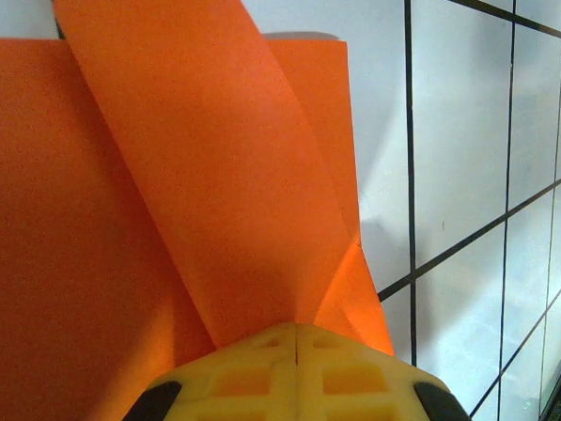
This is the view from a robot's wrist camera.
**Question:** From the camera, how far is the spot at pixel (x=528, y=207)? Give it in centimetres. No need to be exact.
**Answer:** 23 cm

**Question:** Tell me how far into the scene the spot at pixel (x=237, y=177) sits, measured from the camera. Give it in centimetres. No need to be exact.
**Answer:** 8 cm

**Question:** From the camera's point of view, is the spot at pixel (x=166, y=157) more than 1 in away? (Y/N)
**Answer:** Y

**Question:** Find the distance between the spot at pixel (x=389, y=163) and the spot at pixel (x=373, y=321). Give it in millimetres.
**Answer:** 50 mm

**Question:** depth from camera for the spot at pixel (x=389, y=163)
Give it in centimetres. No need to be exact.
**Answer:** 12 cm

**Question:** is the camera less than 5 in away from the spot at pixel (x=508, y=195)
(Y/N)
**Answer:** N

